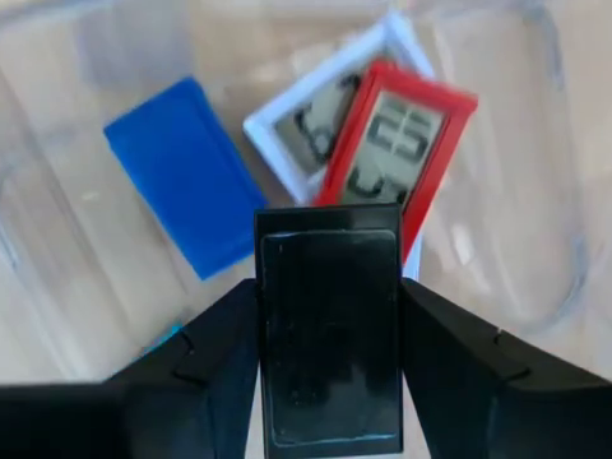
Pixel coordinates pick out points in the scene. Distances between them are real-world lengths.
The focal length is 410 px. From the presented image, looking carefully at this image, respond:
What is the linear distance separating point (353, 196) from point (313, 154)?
0.93 inches

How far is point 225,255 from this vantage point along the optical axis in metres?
0.147

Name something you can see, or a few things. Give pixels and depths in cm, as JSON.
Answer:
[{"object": "blue block", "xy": [181, 172], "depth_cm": 13.9}, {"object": "black block", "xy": [329, 334], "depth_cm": 9.7}, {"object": "red-framed display", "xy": [397, 144], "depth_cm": 12.9}]

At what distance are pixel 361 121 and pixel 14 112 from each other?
0.411ft

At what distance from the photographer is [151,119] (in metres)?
0.134

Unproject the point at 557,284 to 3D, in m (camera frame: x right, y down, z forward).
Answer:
(0.115, 0.025, 0.192)

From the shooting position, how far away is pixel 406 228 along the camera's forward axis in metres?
0.135

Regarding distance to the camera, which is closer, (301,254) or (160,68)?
(301,254)

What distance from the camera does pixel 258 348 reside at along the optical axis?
3.69 inches

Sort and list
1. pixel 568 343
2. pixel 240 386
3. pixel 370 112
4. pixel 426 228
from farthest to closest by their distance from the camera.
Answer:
pixel 568 343, pixel 426 228, pixel 370 112, pixel 240 386

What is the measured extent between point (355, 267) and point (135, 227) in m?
0.103

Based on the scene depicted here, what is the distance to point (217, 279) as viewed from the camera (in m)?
0.172

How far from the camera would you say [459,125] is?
0.420ft

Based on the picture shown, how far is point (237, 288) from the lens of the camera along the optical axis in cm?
9.8

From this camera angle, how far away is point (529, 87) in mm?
166

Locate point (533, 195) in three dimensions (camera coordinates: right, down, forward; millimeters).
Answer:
(97, -14, 179)

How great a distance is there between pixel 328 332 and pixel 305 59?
0.104m
